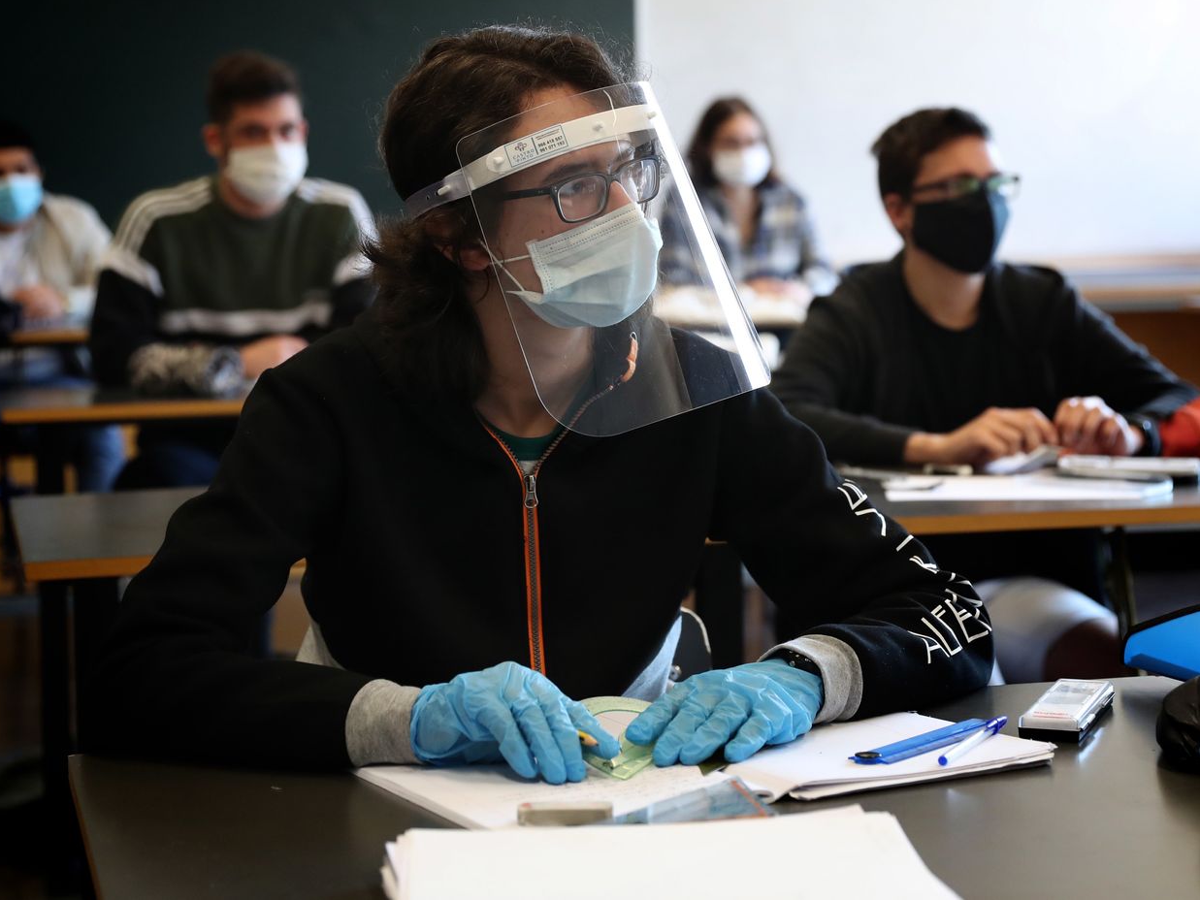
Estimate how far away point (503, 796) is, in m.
1.004
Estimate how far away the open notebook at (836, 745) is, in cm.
102.7
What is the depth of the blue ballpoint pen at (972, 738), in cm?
107.0
